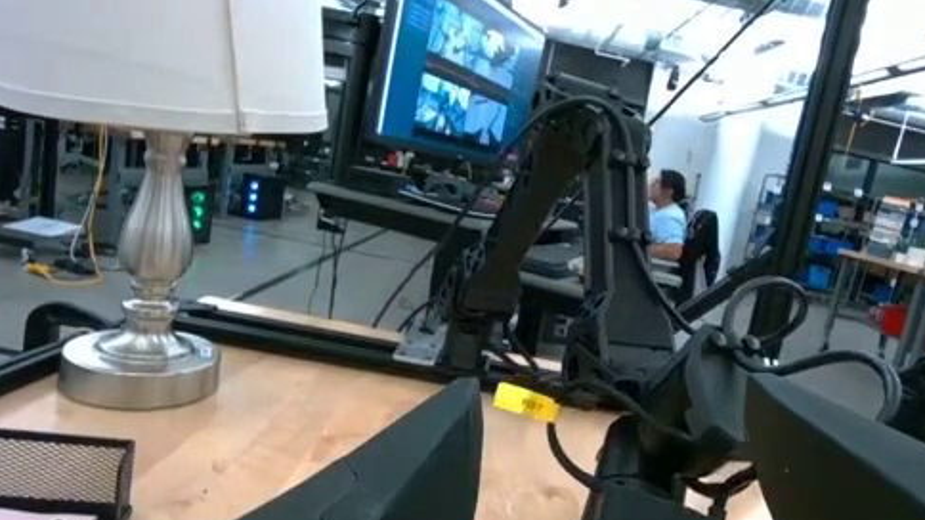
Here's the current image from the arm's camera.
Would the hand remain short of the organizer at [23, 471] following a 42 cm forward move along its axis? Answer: no
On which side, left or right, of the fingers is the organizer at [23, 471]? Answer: left
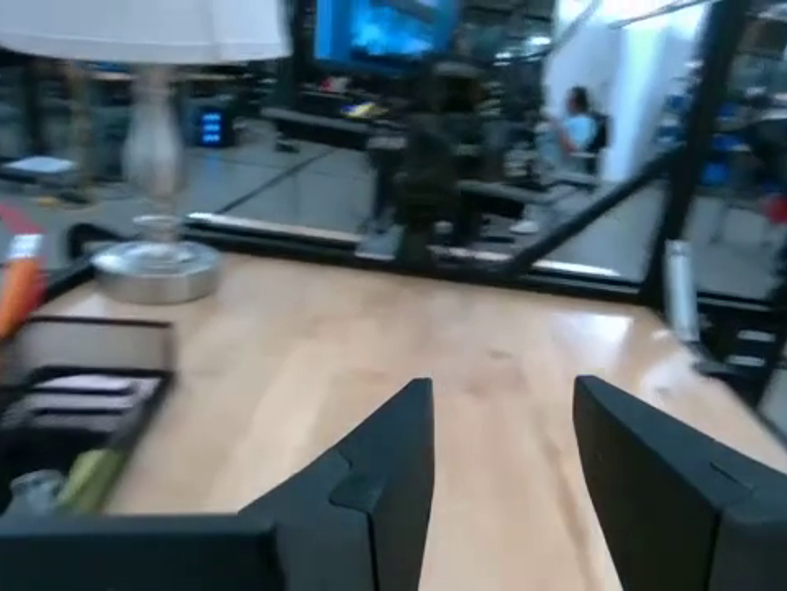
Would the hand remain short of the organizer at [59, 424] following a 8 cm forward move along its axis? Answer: yes
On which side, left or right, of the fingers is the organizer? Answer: left
